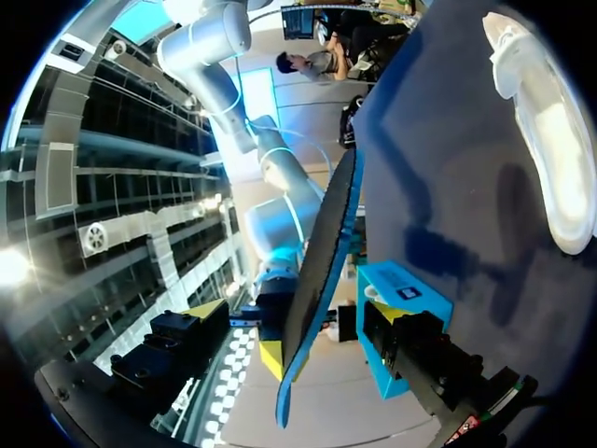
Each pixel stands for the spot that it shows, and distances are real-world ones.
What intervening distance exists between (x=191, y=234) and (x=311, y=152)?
17.215 feet

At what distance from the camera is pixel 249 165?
6.610 ft

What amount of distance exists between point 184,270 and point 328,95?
5.77 metres

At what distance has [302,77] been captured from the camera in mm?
1549

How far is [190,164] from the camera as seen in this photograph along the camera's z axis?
19.115ft

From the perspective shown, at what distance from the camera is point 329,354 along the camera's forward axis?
1.90m

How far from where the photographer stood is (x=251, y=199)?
2343 millimetres

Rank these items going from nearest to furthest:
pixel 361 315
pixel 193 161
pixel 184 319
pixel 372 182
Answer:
pixel 184 319 < pixel 361 315 < pixel 372 182 < pixel 193 161

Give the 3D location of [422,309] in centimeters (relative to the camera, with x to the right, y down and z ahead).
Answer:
(27.0, 17.4, 33.8)

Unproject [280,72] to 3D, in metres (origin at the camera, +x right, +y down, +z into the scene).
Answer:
(-0.159, -1.502, 1.457)

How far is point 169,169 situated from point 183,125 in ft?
5.38

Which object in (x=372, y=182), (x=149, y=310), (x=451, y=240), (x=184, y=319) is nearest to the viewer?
(x=184, y=319)

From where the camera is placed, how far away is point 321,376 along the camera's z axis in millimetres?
1581

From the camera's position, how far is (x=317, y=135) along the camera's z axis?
78.53 inches

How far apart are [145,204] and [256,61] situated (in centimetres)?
473.2

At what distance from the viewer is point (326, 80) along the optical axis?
1477mm

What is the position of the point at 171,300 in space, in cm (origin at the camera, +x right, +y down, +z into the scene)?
(-336.3, 190.9, 426.2)

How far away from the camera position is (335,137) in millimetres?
2009

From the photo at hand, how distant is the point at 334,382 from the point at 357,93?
298.7 cm

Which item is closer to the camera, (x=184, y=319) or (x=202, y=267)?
(x=184, y=319)

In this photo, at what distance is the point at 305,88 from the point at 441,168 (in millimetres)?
1864

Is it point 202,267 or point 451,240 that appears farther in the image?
point 202,267

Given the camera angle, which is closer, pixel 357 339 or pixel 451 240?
pixel 451 240
